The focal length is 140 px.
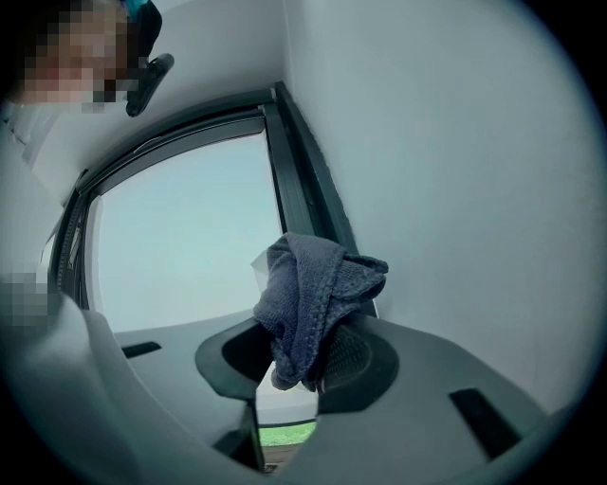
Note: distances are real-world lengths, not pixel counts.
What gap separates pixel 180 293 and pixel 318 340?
0.37 m

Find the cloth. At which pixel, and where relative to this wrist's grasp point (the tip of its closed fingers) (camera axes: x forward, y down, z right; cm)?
(314,295), offset (-3.1, -2.2, 1.3)

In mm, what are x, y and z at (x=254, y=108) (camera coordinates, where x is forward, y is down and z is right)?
(279, -333, -123)

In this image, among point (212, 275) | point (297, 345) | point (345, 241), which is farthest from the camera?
point (212, 275)

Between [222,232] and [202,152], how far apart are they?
274 mm

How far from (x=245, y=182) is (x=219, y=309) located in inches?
12.37

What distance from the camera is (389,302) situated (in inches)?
3.98

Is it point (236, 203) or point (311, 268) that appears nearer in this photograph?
point (311, 268)

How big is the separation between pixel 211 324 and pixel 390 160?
397mm

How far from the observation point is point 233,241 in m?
0.31

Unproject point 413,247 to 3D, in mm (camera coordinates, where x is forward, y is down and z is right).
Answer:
(75, 6, 68)

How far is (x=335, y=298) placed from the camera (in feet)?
0.24

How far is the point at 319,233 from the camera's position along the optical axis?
0.16 metres

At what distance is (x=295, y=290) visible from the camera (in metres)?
0.08

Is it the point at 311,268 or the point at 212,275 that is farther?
the point at 212,275

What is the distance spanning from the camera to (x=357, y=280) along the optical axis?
73 mm

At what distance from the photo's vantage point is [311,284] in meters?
0.08

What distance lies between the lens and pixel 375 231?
0.11 metres
